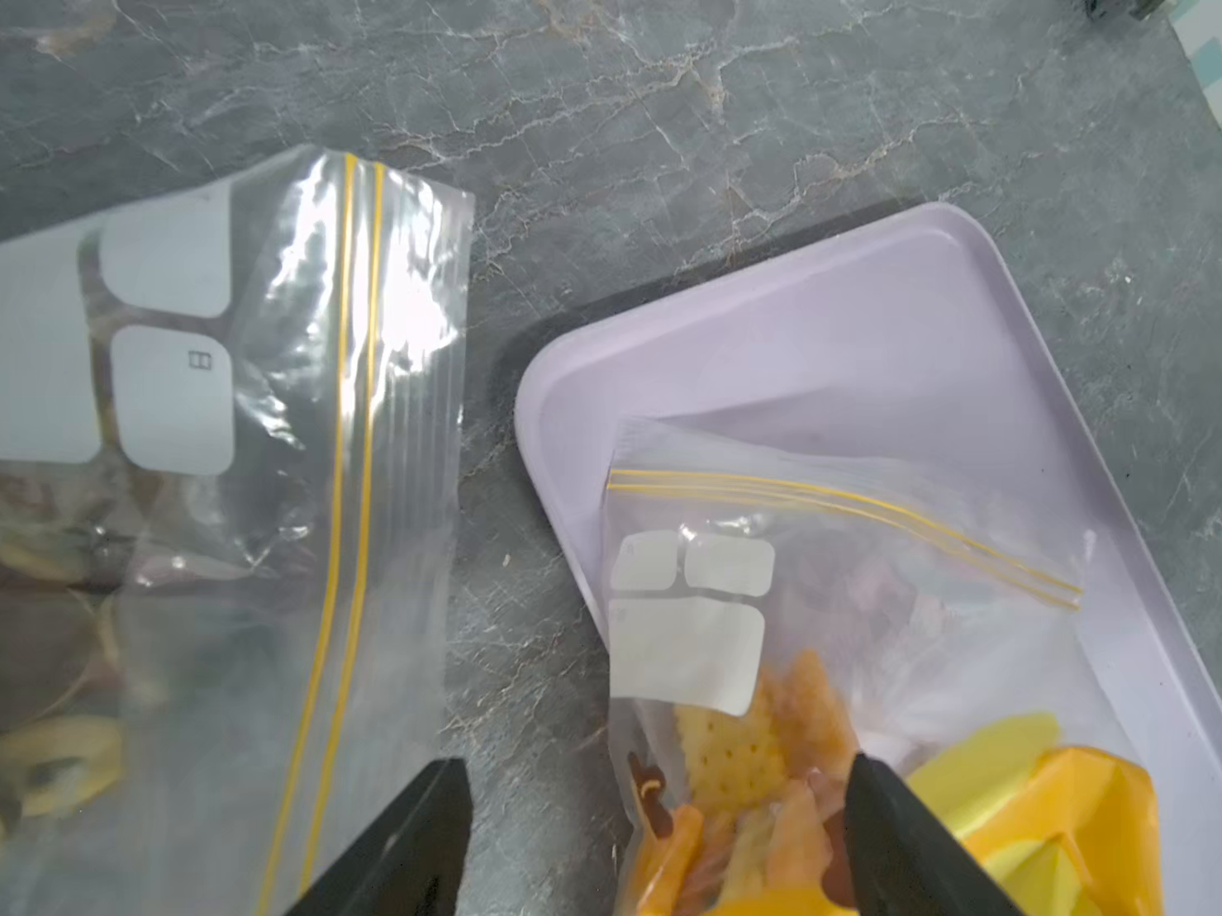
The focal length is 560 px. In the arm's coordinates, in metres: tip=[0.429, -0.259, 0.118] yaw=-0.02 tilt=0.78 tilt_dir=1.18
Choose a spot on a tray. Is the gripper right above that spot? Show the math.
Tray: at (882, 344)
Where the gripper would land: (549, 713)
Error right in the picture ≈ 0.150 m
Error up in the picture ≈ 0.150 m
Picture right, in the arm's axes = (cos(yaw), sin(yaw)) = (cos(-0.02), sin(-0.02)) = (1.000, -0.020)
Picture up, in the arm's axes = (-sin(yaw), cos(yaw)) = (0.020, 1.000)
Move = error right * picture right + error up * picture up = 0.150 * (1.000, -0.020) + 0.150 * (0.020, 1.000) = (0.153, 0.147) m
Target = tip + move = (0.429, -0.259) + (0.153, 0.147) = (0.582, -0.112) m
Length of the move = sqrt(0.153^2 + 0.147^2) = 0.212 m
Lined up (within 0.02 m)? 0.212 >= 0.02, so no
